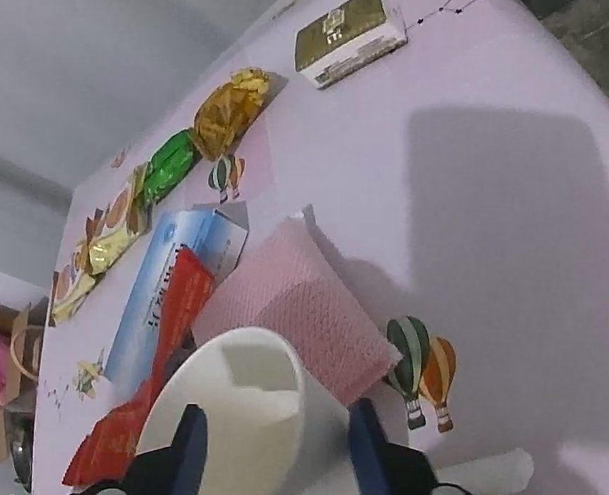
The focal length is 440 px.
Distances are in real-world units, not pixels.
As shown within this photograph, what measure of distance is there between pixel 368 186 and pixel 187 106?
0.297m

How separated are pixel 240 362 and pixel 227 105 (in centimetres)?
22.8

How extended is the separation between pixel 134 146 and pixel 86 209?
116 millimetres

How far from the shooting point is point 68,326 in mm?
433

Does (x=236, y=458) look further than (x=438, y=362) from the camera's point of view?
No

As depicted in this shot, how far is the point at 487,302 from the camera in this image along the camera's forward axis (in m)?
0.165

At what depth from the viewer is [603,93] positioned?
0.178 m

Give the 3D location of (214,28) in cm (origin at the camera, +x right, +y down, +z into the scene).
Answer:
(-18.2, -47.6, 85.1)

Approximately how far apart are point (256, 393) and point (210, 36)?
2.965ft

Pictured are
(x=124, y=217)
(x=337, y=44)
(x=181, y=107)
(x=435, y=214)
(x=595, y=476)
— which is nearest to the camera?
(x=595, y=476)

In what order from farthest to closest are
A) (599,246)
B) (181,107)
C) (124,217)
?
(181,107) > (124,217) > (599,246)

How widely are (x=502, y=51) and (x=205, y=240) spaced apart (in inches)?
8.03

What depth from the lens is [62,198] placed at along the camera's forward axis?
3.656ft

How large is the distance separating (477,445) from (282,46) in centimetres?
34.2

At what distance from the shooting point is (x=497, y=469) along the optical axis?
0.126 m

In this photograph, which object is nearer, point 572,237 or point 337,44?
point 572,237

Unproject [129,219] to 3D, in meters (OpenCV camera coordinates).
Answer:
(-0.152, -0.027, 0.367)

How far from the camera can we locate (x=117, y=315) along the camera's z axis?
1.178 feet

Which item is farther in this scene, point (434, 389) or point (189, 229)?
point (189, 229)

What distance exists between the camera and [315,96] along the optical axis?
0.294 meters

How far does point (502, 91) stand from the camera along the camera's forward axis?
200 mm

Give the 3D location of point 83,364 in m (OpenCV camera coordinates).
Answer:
(-0.210, 0.107, 0.372)

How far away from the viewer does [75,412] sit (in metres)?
0.350
